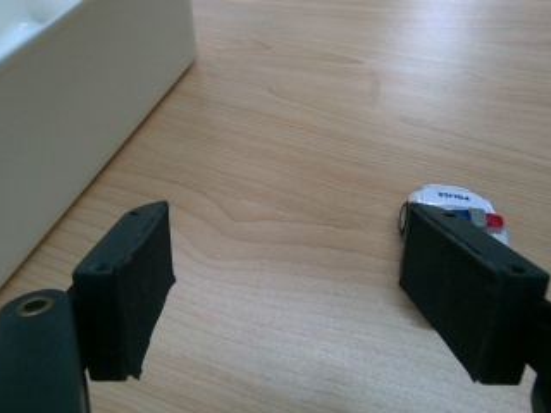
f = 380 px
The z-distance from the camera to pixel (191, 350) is 16.2 cm.
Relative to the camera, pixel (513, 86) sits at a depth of 26.1 cm.
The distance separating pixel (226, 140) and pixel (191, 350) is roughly 12.9 cm.
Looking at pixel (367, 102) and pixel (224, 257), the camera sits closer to pixel (224, 257).
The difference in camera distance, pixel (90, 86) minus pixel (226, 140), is -5.5 cm.
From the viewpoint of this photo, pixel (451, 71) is 27.2 cm away.
